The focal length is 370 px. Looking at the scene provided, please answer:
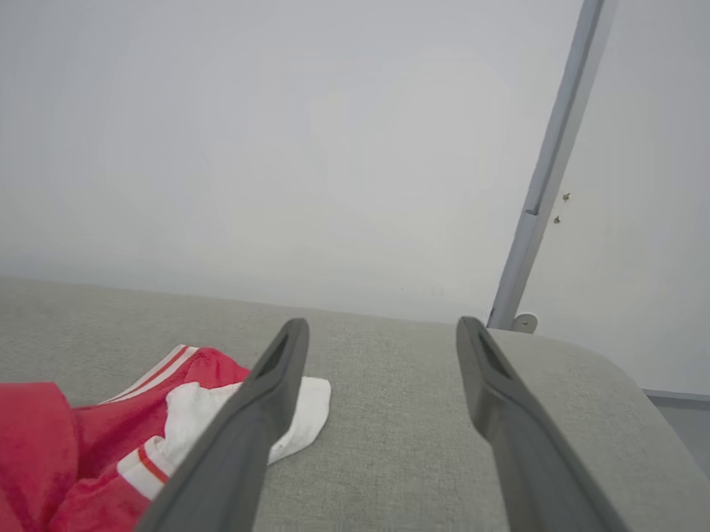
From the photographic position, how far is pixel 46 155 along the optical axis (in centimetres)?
51.5

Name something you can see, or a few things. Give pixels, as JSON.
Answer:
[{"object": "garment", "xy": [13, 451]}]

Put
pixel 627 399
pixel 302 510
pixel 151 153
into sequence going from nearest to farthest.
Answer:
pixel 302 510
pixel 627 399
pixel 151 153

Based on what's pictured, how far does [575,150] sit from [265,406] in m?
0.605

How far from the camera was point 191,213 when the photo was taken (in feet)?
1.789

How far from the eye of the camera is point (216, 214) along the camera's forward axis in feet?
1.788

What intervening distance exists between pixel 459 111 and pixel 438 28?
0.100 metres

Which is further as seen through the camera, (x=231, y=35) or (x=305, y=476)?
(x=231, y=35)

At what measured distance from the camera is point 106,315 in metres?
0.400

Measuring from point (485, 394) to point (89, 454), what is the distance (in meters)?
0.261

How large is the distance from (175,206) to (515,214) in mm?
497

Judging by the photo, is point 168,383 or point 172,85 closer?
point 168,383

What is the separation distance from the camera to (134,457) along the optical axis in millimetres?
204

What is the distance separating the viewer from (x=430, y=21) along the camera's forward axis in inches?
16.79

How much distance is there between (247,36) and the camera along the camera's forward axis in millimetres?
443

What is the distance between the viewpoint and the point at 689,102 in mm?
489

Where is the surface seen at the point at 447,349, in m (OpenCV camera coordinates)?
(0.103, 0.094, 0.401)

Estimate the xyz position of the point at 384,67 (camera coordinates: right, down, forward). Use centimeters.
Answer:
(3.8, -24.8, 45.1)
